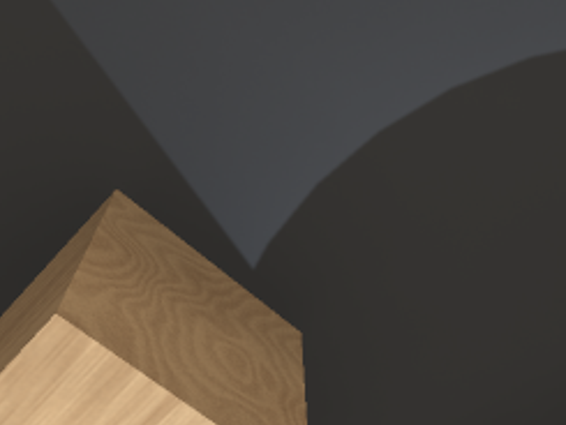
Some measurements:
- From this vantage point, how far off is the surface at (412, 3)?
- 141 mm
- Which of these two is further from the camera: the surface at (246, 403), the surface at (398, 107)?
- The surface at (398, 107)
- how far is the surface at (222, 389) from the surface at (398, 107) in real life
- 59 mm
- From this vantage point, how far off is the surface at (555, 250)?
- 158 mm
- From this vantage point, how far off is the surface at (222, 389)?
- 125 mm
